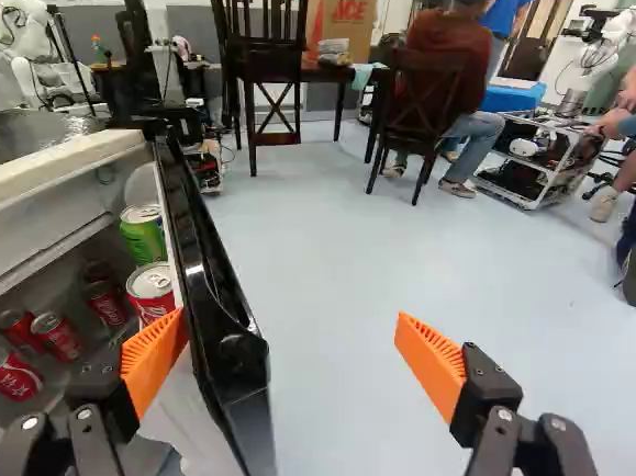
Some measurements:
Prompt: Find the real distance, not the image one, between the red-and-silver can near 0,367 and the red can near 12,321.
[A] 0.190 meters [B] 0.053 meters [C] 0.100 meters
Response: [C] 0.100 meters

Prompt: Compute the real length of the drink can near 51,327.
[A] 0.053 meters [B] 0.108 meters
Response: [B] 0.108 meters

Prompt: For my depth test, please say which of the red can near 12,321 and the red-and-silver can near 0,367 is the farther object.
[A] the red-and-silver can [B] the red can
Response: [B] the red can

